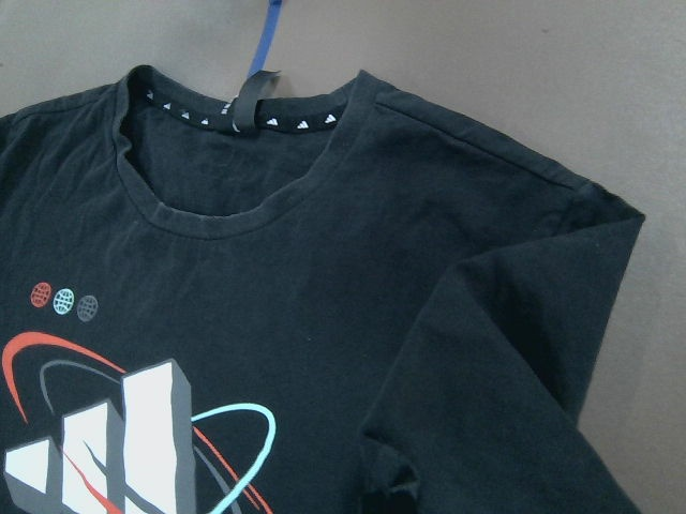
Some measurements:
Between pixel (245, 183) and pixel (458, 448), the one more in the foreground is pixel (458, 448).
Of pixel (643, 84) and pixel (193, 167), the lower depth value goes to pixel (643, 84).
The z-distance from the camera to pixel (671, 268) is 231 millimeters.
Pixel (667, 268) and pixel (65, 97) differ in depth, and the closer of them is pixel (667, 268).
